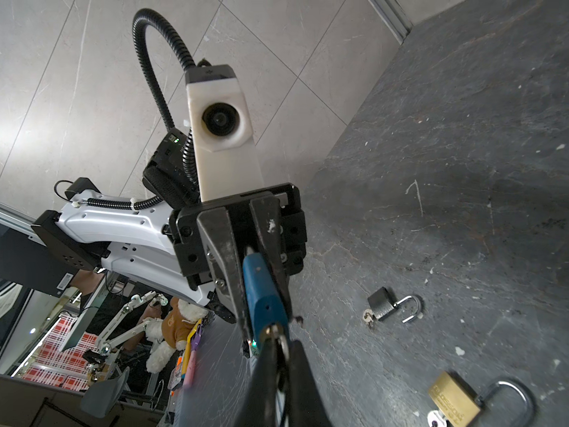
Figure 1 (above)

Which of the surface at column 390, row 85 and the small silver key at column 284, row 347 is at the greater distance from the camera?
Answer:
the surface at column 390, row 85
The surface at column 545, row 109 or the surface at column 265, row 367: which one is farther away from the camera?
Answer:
the surface at column 545, row 109
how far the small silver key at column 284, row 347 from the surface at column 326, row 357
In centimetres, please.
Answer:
approx. 32.0cm
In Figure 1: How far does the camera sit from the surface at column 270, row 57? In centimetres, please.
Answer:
approx. 66.0cm
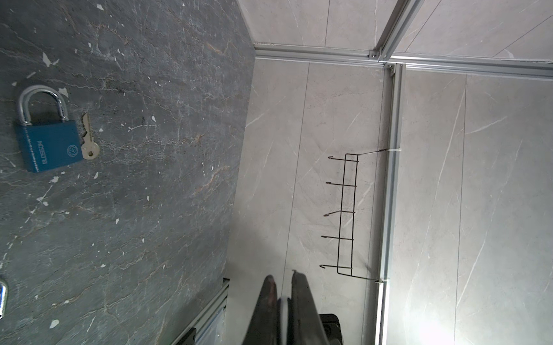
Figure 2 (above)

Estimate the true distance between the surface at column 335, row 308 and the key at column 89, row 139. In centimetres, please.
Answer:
approx. 70.7cm
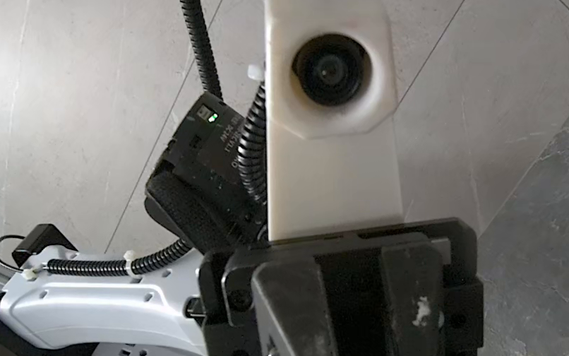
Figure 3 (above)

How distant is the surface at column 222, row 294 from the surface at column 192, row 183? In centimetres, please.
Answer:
approx. 8.0cm
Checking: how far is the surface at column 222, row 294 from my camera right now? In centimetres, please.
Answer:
approx. 16.5cm
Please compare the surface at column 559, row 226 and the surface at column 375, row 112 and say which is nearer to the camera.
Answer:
the surface at column 375, row 112
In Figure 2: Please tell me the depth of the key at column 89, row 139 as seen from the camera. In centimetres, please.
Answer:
approx. 22.6cm
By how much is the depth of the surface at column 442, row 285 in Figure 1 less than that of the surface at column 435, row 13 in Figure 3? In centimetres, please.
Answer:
35.9cm
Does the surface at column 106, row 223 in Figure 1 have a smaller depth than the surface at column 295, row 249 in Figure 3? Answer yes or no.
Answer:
no
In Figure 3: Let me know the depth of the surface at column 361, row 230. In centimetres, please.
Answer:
approx. 15.5cm
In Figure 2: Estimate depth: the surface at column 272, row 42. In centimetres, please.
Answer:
approx. 71.0cm
